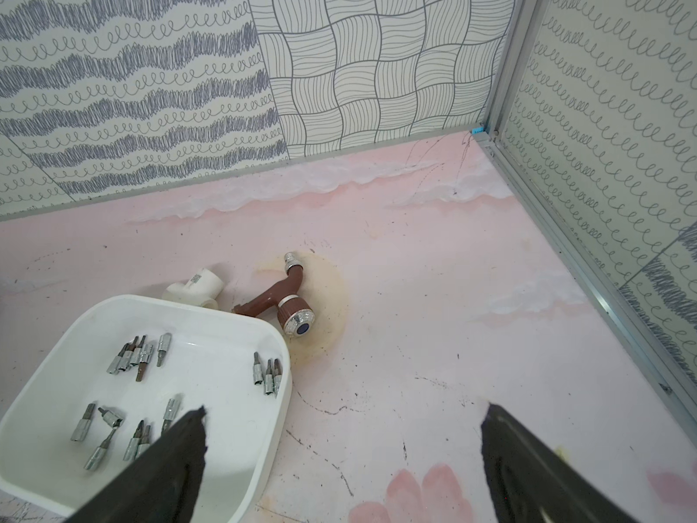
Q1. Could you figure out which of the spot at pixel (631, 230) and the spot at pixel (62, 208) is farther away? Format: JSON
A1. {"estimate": "spot at pixel (62, 208)"}

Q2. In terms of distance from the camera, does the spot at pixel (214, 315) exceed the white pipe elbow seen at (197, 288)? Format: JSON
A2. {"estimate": false}

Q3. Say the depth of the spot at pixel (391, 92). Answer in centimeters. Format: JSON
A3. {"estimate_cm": 49.9}

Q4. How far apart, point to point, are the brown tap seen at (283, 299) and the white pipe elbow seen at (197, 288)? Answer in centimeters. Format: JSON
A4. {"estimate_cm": 10.7}

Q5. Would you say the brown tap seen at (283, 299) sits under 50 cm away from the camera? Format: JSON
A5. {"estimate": true}

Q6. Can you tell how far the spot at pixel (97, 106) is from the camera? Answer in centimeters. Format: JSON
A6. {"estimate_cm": 42.5}

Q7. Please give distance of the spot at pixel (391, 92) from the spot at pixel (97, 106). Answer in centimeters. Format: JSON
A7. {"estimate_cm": 46.1}

